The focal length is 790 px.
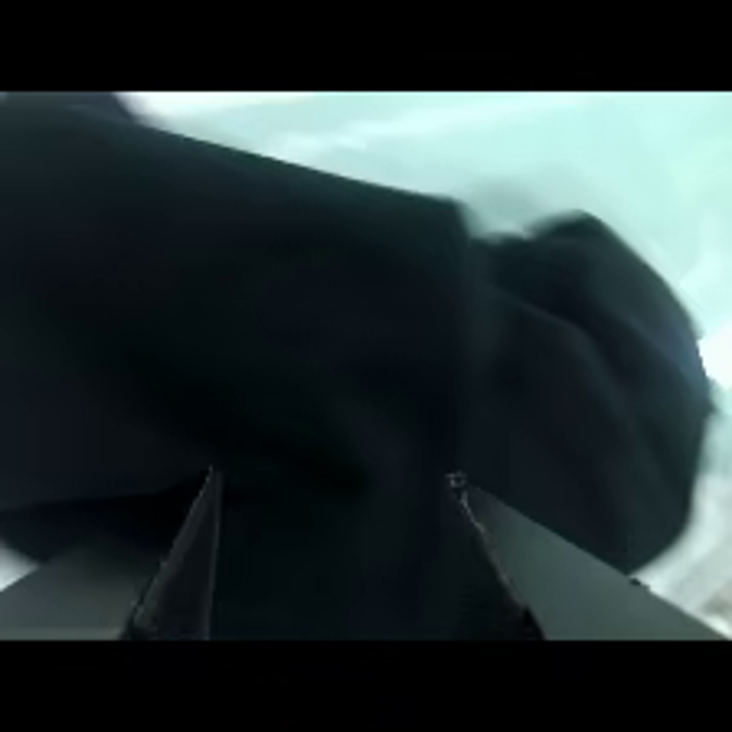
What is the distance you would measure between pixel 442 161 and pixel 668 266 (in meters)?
0.184

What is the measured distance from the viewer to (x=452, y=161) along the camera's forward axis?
1.151 ft

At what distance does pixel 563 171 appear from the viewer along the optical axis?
39.7 centimetres

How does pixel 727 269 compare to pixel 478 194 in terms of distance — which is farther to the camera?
pixel 727 269

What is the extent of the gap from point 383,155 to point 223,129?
75 millimetres

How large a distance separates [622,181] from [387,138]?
0.545ft

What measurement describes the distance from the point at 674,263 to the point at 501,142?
0.518 feet

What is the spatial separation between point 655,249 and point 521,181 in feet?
0.385

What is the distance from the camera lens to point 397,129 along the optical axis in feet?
1.085

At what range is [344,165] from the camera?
1.035 ft

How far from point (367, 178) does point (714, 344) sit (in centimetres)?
28.6

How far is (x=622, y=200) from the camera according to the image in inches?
16.83

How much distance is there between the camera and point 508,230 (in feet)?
1.223

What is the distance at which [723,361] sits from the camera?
0.500 metres

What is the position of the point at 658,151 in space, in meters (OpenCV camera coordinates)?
(0.180, -0.129, 0.445)

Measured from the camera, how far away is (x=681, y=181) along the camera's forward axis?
1.510 feet

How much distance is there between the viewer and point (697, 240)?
47.4 centimetres

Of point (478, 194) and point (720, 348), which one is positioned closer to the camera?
point (478, 194)

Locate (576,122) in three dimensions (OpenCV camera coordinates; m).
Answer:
(0.120, -0.131, 0.401)

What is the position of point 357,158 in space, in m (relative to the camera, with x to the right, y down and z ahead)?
(0.007, -0.090, 0.319)
